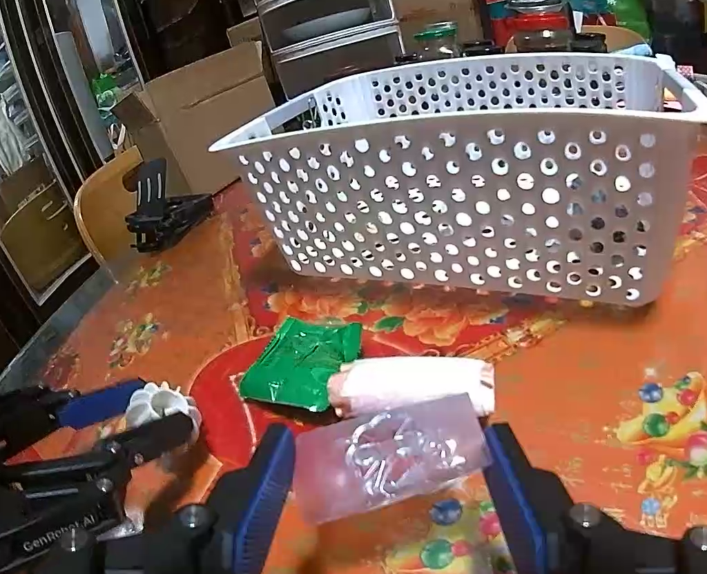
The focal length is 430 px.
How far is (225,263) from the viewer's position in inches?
16.29

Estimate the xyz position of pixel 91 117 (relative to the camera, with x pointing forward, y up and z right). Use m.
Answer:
(1.204, 0.610, -0.928)

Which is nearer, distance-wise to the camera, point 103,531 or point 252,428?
point 103,531

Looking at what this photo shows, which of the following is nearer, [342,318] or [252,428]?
[252,428]

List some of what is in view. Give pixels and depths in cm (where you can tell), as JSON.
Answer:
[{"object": "ball", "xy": [160, 400], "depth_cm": 21.2}, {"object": "clear plastic packet", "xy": [392, 456]}, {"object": "basket", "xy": [461, 208], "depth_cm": 21.1}]

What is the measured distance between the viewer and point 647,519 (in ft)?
0.407

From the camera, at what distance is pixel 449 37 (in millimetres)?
507

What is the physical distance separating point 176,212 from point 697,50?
4.155 ft

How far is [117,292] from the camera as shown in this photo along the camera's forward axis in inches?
17.82

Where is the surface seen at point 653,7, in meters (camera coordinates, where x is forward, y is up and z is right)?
(0.733, 0.781, 0.768)

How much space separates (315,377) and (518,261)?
0.130m

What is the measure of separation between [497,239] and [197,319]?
0.252 m

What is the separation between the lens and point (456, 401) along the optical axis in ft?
0.388

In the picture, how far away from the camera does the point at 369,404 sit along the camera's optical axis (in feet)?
0.631

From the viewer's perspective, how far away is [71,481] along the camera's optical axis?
0.452ft

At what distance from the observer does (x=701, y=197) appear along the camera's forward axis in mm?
285

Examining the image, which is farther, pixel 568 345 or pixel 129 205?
pixel 129 205

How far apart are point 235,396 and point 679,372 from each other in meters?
0.262
